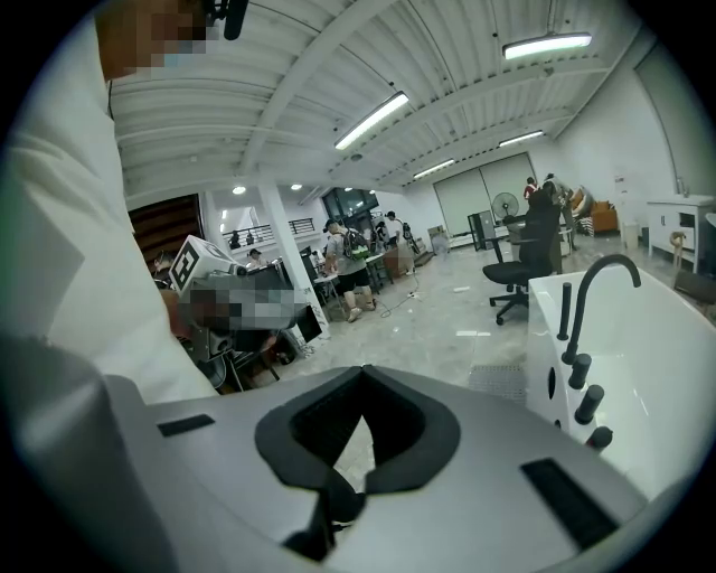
closer one (the point at (480, 332), the point at (274, 161)): The point at (480, 332).
distance the point at (489, 359) to the point at (276, 265): 3.05 meters.
the point at (310, 141) or the point at (276, 265) in front: The point at (310, 141).
depth margin the point at (301, 159) over the point at (489, 359): 1.49 meters.
depth of the point at (395, 306): 2.69 meters.
dist the point at (395, 306) to the point at (274, 161): 3.13 meters.
estimated 3D distance, the point at (301, 159) to the point at (310, 141): 0.61 meters.
